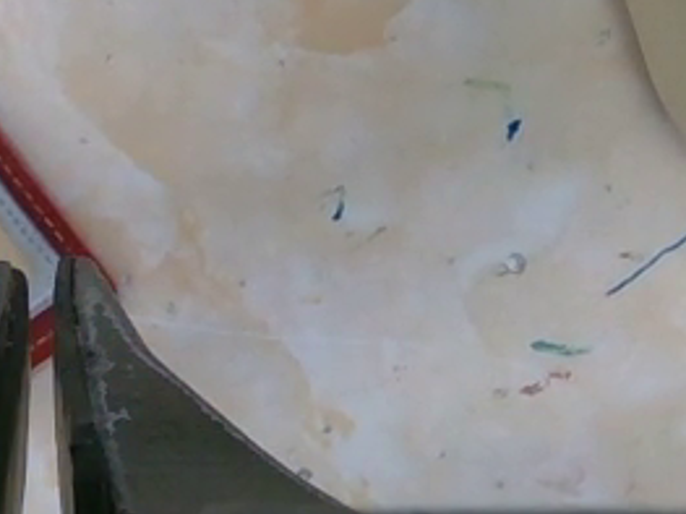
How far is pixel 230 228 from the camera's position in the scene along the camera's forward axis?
0.207 metres

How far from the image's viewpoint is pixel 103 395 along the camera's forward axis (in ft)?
0.315

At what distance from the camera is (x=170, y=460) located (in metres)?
0.085

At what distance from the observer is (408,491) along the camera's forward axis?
0.767ft

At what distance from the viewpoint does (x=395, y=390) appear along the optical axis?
0.226m

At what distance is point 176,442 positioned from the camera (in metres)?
0.089

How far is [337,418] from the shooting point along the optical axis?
0.738 feet

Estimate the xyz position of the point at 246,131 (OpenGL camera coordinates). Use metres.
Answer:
(-0.017, 0.022, -0.202)

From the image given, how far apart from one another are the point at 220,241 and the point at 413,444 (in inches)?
2.22

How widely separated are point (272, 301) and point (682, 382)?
8.2cm

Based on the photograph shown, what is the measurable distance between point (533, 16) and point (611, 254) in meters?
0.048

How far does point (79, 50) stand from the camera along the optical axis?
0.190m

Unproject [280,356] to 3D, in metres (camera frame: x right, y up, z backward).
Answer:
(-0.013, -0.018, -0.218)

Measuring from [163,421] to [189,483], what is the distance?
1.4 centimetres

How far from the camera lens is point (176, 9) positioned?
0.192 metres

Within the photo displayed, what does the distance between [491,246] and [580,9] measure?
1.79 inches

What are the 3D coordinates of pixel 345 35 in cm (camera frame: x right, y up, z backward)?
(0.0, 3.9, -20.1)
